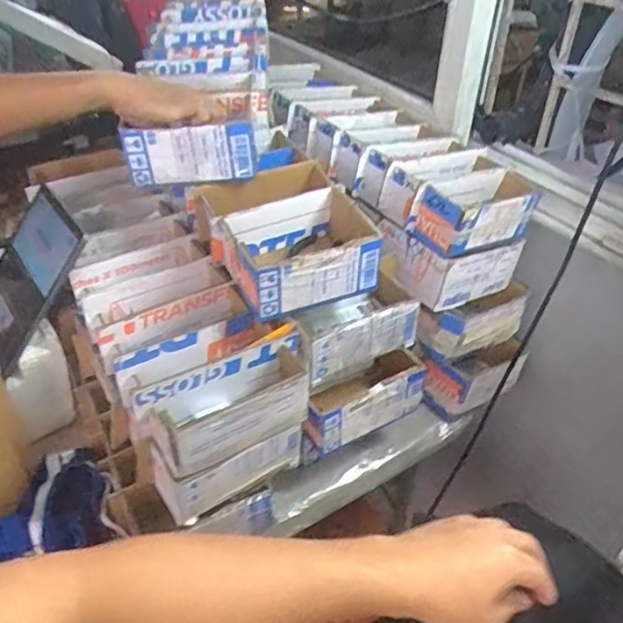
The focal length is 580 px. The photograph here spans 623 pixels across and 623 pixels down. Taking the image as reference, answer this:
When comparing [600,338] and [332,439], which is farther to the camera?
[600,338]

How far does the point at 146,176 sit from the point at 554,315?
588mm

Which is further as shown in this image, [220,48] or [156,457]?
[220,48]

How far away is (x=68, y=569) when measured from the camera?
324mm

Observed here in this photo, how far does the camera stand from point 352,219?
2.536ft

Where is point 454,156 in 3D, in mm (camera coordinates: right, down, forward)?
(201, -217, 819)

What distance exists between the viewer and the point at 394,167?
747 millimetres

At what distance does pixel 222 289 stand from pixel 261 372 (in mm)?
127

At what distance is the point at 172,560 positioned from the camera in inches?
13.62

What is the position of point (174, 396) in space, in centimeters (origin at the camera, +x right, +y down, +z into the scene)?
(-14.1, 8.7, 60.1)

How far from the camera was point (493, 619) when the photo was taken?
0.421 m

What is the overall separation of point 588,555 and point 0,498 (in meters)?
0.675

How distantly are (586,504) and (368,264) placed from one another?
506mm

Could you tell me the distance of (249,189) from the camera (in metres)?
0.754

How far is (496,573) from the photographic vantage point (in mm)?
416

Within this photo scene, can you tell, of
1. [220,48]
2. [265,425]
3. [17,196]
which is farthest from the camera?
[17,196]

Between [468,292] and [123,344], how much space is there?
45.6cm

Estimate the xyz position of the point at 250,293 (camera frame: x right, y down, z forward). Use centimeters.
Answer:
(-7.2, -2.1, 68.7)

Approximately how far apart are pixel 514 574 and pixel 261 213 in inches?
18.37

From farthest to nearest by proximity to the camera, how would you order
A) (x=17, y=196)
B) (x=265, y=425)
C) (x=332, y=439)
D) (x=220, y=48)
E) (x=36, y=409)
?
(x=17, y=196), (x=220, y=48), (x=36, y=409), (x=332, y=439), (x=265, y=425)

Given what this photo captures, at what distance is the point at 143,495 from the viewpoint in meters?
0.689

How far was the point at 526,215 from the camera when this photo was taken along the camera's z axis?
77.1 cm

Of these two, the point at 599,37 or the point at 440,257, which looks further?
the point at 599,37
